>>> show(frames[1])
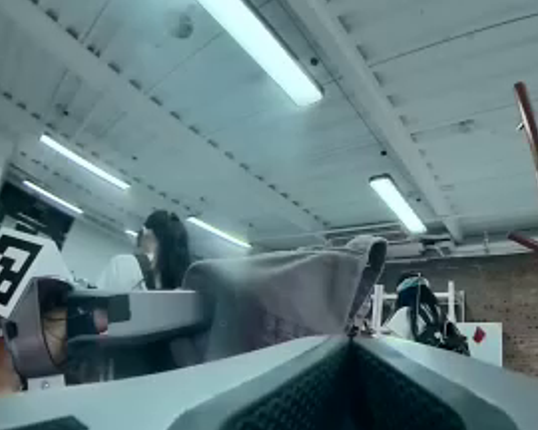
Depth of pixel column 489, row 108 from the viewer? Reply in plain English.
Pixel column 489, row 108 has a depth from the camera of 175cm.

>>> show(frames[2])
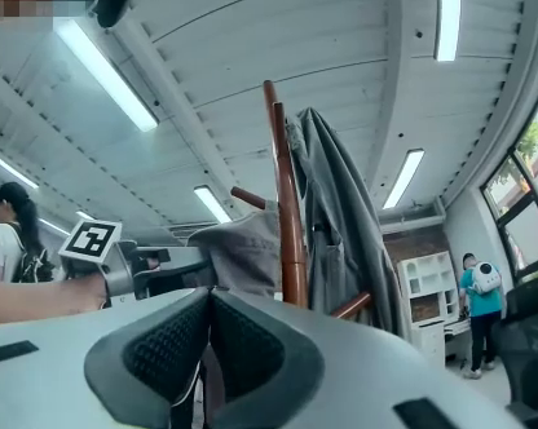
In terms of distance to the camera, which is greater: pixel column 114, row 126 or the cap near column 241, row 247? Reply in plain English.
Of pixel column 114, row 126 and the cap near column 241, row 247, the one sitting further away is pixel column 114, row 126.

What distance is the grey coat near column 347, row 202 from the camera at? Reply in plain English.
The grey coat near column 347, row 202 lies at roughly 31cm from the camera.

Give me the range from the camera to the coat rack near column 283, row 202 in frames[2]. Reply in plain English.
The depth of the coat rack near column 283, row 202 in frames[2] is 31cm.

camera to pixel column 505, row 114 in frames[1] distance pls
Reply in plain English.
The depth at pixel column 505, row 114 in frames[1] is 174cm.

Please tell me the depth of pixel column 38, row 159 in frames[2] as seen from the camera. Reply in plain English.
Along the camera's viewing axis, pixel column 38, row 159 in frames[2] is 182cm out.

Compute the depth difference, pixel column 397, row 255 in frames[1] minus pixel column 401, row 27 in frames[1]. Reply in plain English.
Subtracting the depth of pixel column 401, row 27 in frames[1] from that of pixel column 397, row 255 in frames[1] gives 272cm.

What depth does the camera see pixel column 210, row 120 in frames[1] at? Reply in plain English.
Pixel column 210, row 120 in frames[1] sits 294cm from the camera.

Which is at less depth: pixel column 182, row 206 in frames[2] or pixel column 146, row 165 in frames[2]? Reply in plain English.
Comparing pixel column 182, row 206 in frames[2] with pixel column 146, row 165 in frames[2], the nearer to the camera is pixel column 146, row 165 in frames[2].

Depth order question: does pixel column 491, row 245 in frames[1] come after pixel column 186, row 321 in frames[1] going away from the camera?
Yep.

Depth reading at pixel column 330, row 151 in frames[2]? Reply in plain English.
The camera's distance to pixel column 330, row 151 in frames[2] comes out to 35cm.

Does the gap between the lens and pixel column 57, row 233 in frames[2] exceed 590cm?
Nope.

